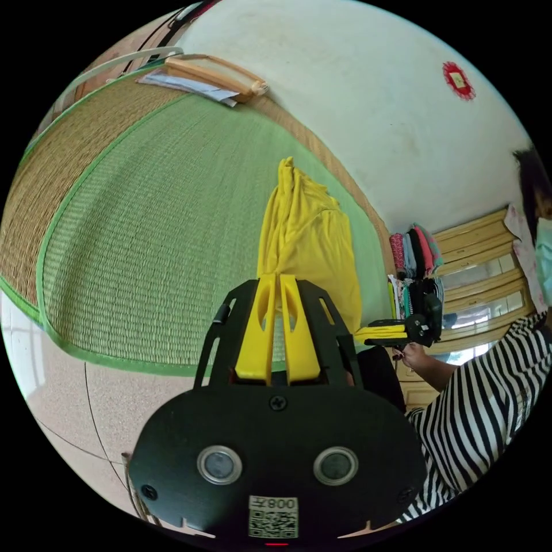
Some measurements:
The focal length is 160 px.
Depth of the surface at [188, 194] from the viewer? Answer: 24.5 centimetres
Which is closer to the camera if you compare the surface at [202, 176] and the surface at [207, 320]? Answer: the surface at [207, 320]
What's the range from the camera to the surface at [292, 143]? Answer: 57.6 centimetres
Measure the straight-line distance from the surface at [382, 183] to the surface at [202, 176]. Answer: 141.5 centimetres
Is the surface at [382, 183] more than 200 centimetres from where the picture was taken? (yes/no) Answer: no
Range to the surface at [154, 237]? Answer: 19.8 centimetres
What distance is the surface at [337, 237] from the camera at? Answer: 51.5 centimetres
